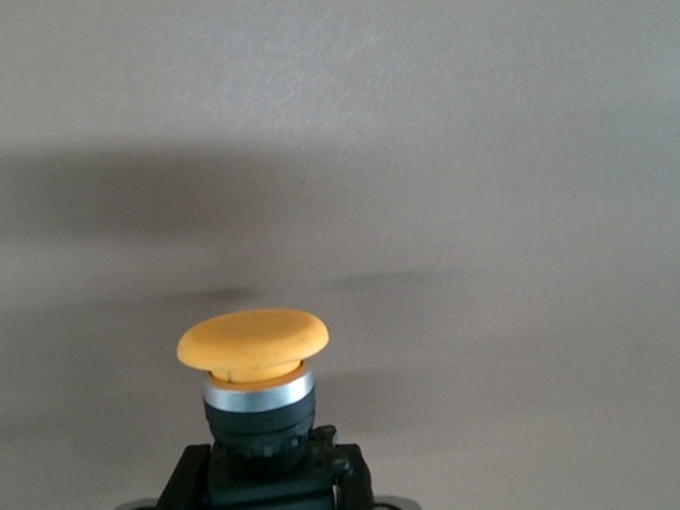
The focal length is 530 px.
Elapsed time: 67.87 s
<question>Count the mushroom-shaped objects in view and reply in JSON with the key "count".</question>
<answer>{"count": 1}</answer>
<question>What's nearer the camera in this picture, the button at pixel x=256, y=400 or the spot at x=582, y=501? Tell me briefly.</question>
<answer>That would be the button at pixel x=256, y=400.</answer>
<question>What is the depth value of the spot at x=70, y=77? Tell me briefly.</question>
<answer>The camera is 16.7 cm from the spot at x=70, y=77.</answer>
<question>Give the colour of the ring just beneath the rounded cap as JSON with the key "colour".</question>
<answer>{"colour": "silver"}</answer>
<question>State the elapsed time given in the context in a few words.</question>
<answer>67.87 seconds</answer>
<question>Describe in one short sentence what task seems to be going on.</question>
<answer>The gripper seems to be holding a push button with a yellow mushroom-shaped cap above a plain grey surface.</answer>
